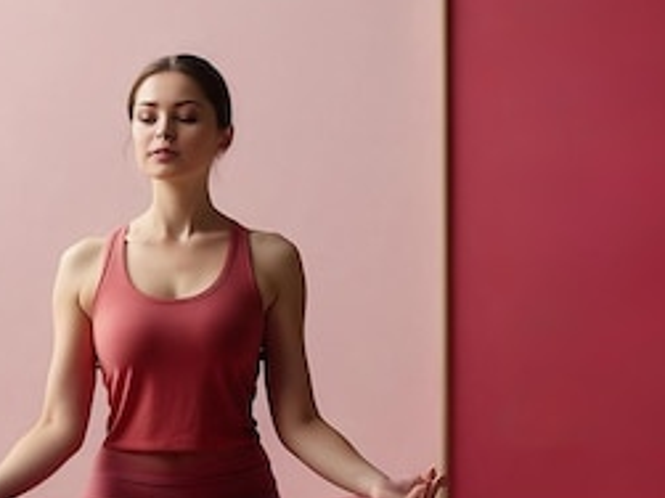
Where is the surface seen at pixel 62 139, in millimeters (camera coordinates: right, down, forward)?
(-618, -251, 4120)

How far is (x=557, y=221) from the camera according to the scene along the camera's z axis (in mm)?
4086

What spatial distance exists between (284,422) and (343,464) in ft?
0.57

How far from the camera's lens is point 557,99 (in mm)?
4101

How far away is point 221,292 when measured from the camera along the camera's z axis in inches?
122

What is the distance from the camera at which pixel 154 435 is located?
3.06m

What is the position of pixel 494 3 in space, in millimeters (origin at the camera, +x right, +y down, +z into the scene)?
(367, -557, 4127)

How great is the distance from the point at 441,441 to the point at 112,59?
1.15 metres

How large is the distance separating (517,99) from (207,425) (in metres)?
1.37

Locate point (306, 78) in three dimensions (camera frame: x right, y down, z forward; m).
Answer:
(-0.06, -0.39, 4.15)

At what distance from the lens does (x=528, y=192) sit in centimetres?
409

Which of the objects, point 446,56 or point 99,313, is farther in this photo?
point 446,56

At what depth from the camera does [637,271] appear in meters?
4.07

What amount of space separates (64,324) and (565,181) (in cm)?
139

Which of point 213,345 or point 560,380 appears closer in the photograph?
point 213,345

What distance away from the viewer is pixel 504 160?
4.10 meters

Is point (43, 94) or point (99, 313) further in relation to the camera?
point (43, 94)

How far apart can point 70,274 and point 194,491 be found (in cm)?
45

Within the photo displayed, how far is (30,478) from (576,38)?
176 cm

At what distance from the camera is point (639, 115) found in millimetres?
4102

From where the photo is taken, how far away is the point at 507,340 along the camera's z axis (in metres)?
4.06
